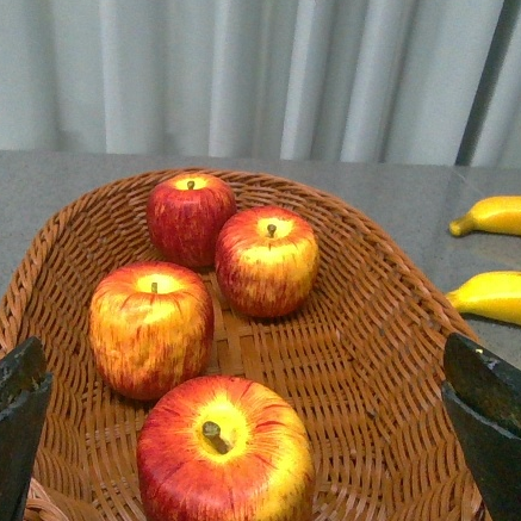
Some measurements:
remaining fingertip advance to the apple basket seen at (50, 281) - 16.8 centimetres
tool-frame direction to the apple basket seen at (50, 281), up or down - Down
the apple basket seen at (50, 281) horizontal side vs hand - Left
